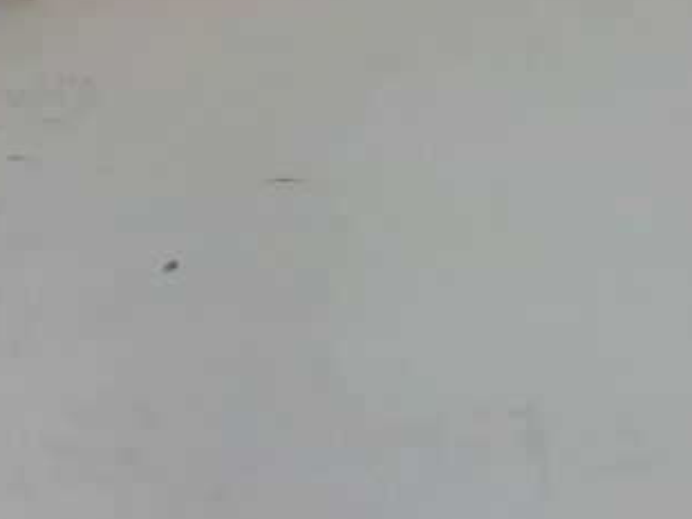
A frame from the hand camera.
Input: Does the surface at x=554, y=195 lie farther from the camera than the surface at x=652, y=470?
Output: yes
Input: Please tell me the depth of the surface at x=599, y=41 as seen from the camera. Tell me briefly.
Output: Somewhere near 0.45 meters.
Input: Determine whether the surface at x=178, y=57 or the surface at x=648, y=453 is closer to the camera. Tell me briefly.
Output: The surface at x=648, y=453 is the nearer one.
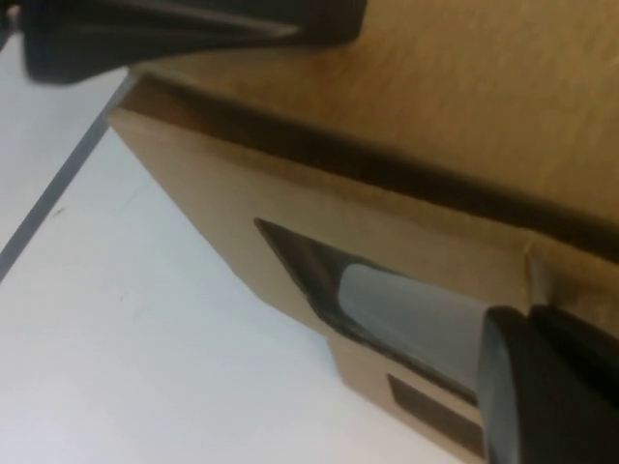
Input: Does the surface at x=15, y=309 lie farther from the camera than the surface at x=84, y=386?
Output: yes
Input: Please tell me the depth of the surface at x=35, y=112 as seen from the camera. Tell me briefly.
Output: Somewhere near 0.78 meters.
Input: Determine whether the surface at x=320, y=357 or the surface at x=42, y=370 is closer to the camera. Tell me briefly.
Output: The surface at x=320, y=357 is the nearer one.
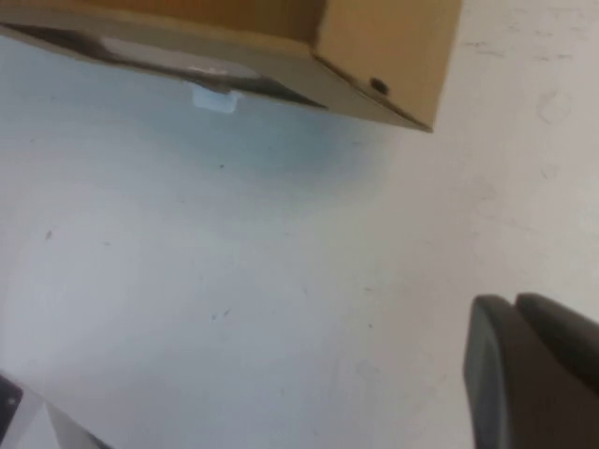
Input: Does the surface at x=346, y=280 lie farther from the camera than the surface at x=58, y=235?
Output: no
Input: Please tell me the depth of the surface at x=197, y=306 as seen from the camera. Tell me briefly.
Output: Somewhere near 0.45 meters.
